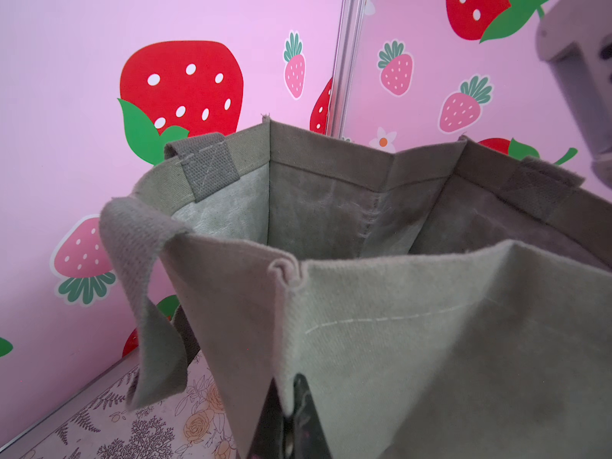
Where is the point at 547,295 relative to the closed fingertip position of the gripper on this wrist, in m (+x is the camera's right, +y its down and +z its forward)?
(0.094, -0.030, 0.006)

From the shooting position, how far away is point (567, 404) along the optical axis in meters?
0.11

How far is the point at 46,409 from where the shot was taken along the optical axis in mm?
274

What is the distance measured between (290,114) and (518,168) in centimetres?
39.0

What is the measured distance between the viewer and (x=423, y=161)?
21.7 centimetres

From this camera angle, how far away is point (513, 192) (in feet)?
0.65

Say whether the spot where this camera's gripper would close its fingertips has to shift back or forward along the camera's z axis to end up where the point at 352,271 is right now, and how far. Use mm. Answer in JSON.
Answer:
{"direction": "back", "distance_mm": 21}

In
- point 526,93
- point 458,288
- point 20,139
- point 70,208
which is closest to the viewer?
point 458,288

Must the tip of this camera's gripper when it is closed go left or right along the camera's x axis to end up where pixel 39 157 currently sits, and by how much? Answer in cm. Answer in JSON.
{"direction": "left", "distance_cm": 22.4}

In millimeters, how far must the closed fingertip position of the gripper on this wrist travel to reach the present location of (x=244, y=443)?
67

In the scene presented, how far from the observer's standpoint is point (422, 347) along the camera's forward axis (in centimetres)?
10.8

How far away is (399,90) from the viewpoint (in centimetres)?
56.3

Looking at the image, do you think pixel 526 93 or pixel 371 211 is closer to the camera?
pixel 371 211

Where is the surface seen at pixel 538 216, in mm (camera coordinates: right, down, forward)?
(161, -8, 188)

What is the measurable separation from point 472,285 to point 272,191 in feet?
0.56

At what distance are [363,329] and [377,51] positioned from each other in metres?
0.62

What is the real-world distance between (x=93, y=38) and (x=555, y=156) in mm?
679

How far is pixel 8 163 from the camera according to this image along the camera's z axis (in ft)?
0.64

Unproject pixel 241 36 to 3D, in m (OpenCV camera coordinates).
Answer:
(-0.089, -0.245, 0.353)

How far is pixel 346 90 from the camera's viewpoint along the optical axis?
0.60 m

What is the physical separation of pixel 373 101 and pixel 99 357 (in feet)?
2.14

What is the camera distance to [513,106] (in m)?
0.49

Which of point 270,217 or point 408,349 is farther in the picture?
point 270,217

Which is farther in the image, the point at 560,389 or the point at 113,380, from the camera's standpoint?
the point at 113,380

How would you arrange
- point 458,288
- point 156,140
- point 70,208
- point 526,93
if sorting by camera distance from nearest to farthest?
point 458,288
point 70,208
point 156,140
point 526,93

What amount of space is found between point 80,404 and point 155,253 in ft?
1.16

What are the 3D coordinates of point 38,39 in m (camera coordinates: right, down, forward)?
(-0.206, -0.137, 0.190)
